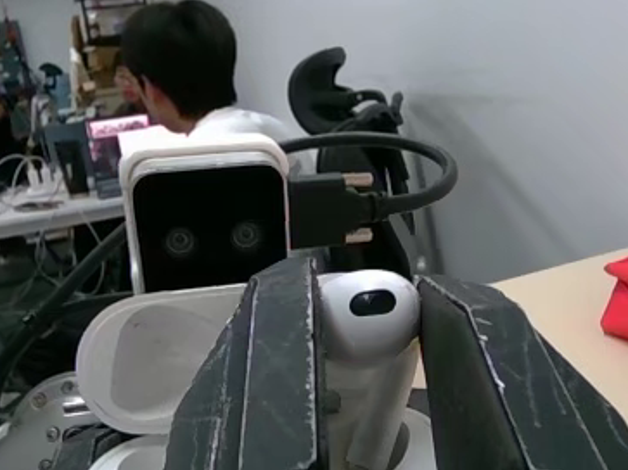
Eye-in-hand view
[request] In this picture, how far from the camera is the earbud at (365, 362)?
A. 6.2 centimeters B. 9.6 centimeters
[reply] B.
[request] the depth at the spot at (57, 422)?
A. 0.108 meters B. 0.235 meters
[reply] B.
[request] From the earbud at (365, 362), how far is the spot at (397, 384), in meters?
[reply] 0.012 meters
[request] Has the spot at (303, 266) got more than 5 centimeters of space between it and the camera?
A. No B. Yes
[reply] B.
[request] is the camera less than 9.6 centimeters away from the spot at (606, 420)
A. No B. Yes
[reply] B.
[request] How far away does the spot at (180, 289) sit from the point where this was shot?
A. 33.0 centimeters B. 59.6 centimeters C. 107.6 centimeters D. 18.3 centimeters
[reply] D.
